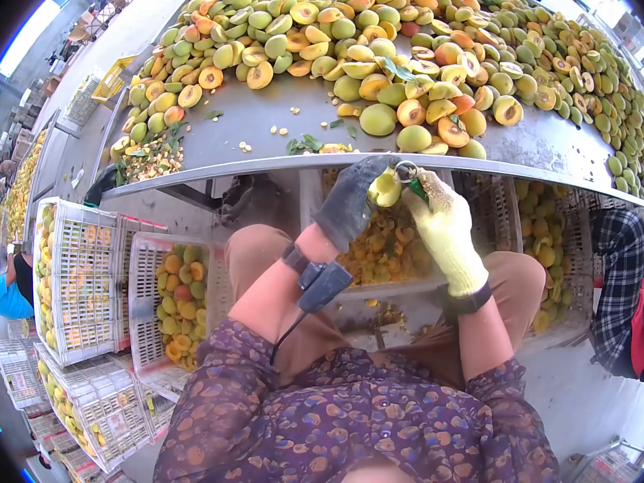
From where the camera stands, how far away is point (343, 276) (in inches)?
11.19

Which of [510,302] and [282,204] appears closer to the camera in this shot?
[510,302]

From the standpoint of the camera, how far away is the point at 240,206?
0.738 m

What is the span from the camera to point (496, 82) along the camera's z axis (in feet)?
1.207

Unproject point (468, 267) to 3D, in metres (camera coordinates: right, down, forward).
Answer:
(0.190, 0.033, 0.282)

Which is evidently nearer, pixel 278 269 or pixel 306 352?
pixel 278 269

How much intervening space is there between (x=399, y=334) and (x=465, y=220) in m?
0.587

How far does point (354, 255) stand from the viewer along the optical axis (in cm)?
70.0

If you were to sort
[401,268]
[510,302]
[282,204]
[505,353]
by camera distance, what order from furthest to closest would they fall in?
[282,204] > [401,268] > [510,302] > [505,353]

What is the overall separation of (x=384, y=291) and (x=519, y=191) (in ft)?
1.846

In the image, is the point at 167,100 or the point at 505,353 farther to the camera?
the point at 167,100

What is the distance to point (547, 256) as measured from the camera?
0.514 meters

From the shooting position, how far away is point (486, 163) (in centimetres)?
35.0

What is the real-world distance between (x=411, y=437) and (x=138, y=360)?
0.871m

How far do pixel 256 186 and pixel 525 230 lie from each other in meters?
0.847

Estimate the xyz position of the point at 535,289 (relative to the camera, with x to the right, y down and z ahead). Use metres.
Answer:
(0.339, 0.075, 0.280)

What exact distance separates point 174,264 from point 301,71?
0.704 m

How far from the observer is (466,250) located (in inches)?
11.41

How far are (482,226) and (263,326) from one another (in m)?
0.733

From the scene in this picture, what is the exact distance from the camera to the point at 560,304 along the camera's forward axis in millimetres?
541

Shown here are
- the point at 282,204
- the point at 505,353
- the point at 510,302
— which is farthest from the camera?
the point at 282,204

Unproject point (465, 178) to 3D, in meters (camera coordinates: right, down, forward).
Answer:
(0.529, -0.238, 0.791)

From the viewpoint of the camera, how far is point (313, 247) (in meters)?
0.308
